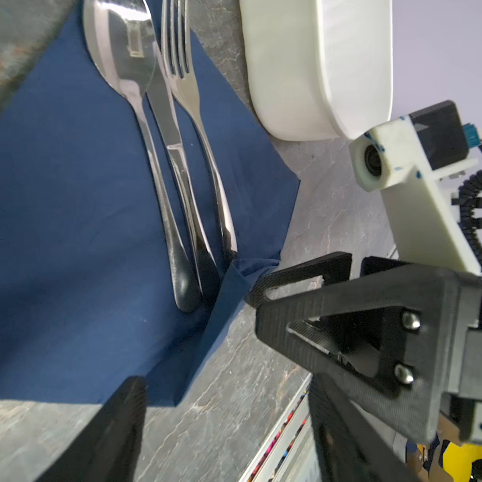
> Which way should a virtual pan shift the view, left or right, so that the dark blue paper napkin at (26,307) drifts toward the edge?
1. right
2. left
1.
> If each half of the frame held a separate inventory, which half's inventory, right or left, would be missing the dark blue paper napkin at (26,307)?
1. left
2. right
2.
